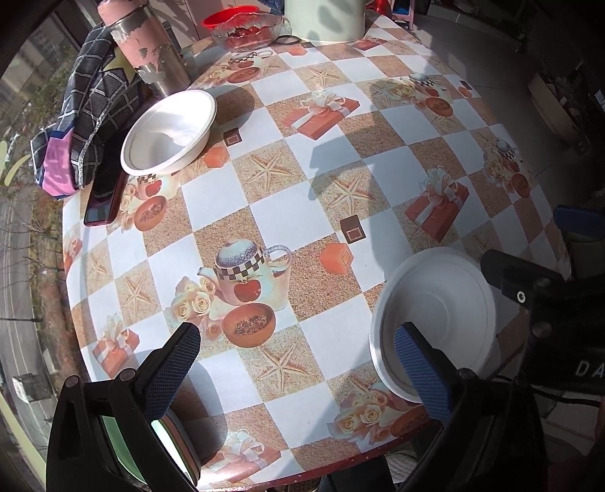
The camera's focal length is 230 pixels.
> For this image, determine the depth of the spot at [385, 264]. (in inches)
8.7
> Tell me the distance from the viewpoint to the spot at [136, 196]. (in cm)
24.8
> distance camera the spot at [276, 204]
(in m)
0.235
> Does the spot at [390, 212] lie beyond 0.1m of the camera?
Yes.
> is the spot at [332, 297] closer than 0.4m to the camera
Yes.
